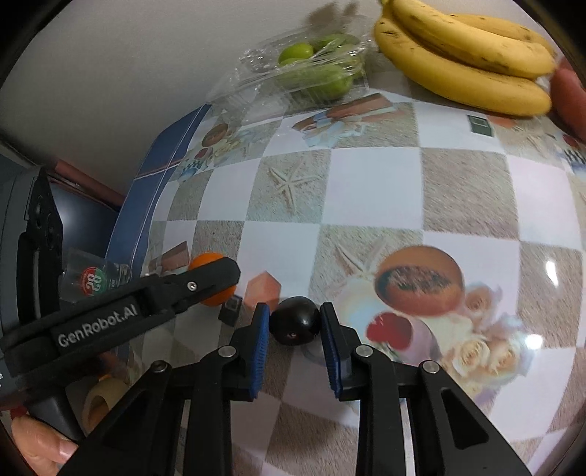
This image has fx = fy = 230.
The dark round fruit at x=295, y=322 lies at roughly 111 millimetres from the camera.
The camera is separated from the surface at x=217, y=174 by 217 millimetres.
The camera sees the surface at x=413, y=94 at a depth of 139 millimetres.
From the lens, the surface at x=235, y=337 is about 91 millimetres away.
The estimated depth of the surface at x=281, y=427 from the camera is 118 millimetres.
